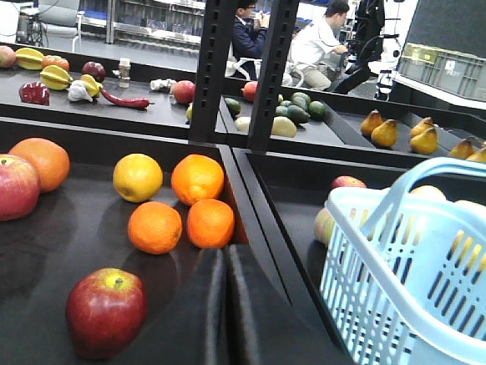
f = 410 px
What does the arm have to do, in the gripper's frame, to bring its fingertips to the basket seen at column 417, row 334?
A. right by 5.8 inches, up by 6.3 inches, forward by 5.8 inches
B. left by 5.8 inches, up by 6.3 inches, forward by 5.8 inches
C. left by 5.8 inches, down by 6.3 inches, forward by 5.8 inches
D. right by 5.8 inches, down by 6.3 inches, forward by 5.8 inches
D

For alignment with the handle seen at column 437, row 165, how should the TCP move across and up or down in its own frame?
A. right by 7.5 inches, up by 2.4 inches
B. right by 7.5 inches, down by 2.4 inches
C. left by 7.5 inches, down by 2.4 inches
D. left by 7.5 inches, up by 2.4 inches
B

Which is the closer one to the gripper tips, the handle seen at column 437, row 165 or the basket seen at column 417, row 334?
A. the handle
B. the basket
B

